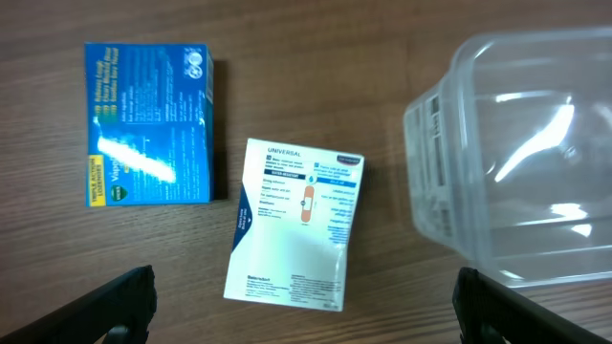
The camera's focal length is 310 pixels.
In 3D, how far are the fingertips from the container @ [509, 125], in millimeters? Answer: 248 millimetres
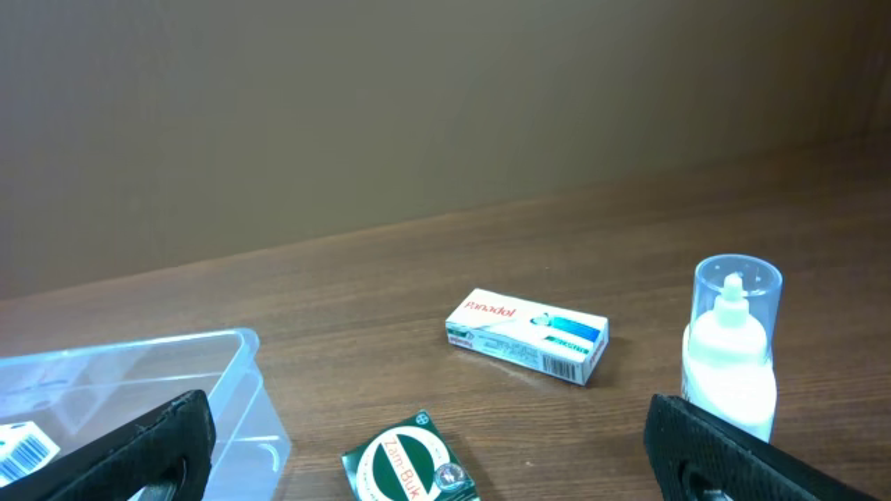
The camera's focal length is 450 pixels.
In 3D, how far are the fingertips from the green Zam-Buk box @ [404, 468], in millimeters? Answer: 191 millimetres
